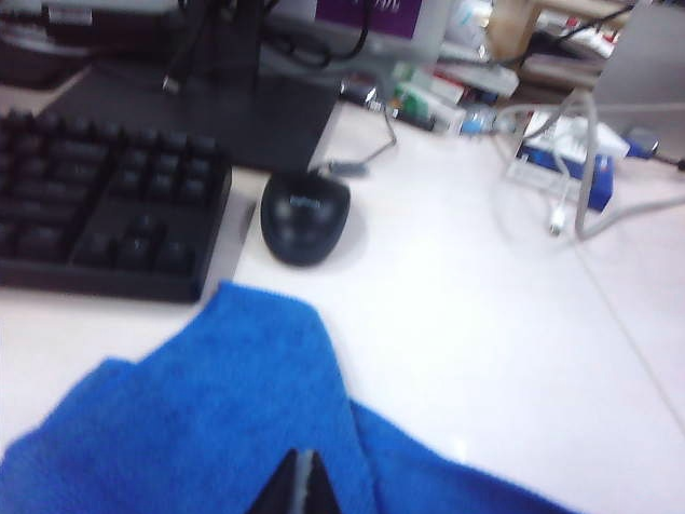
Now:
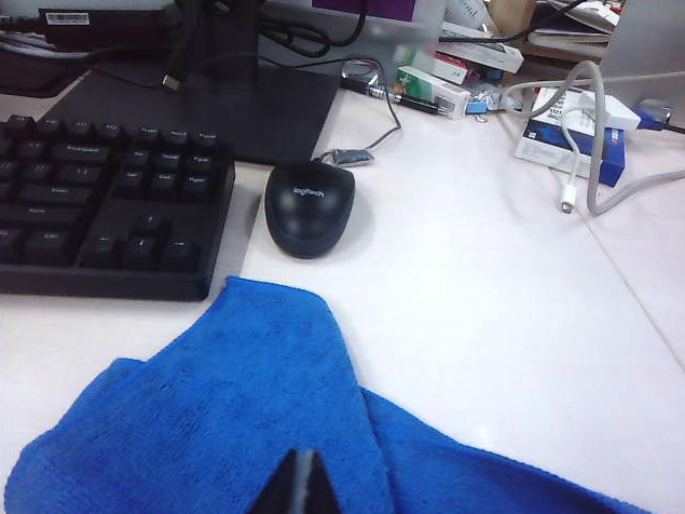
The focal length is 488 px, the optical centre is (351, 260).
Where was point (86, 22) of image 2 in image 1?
[89, 20]
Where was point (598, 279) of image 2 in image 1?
[583, 301]
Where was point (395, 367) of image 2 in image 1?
[383, 379]
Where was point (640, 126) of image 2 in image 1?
[629, 154]
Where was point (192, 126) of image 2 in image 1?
[191, 130]
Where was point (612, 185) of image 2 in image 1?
[599, 210]
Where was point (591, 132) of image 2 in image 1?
[582, 157]
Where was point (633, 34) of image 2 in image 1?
[625, 64]
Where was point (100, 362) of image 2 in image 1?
[90, 361]
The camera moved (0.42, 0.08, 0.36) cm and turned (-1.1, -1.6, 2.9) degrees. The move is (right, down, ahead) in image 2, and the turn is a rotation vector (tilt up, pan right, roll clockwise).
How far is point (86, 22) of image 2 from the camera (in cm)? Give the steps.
Same point in image 1: (89, 20)
Lens distortion: small
Corrected for the turn = (89, 20) rotated by (1.1, 1.6, -2.9) degrees = (92, 25)
Disparity in x = 92 − 86 = 6 px, too small to triangulate
Depth by eye ≈ 49.6 cm
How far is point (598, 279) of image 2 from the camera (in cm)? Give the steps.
Same point in image 1: (583, 301)
Lens distortion: small
Corrected for the turn = (583, 301) rotated by (1.1, 1.6, -2.9) degrees = (601, 280)
Disparity in x = 601 − 598 = 3 px, too small to triangulate
Depth by eye ≈ 34.6 cm
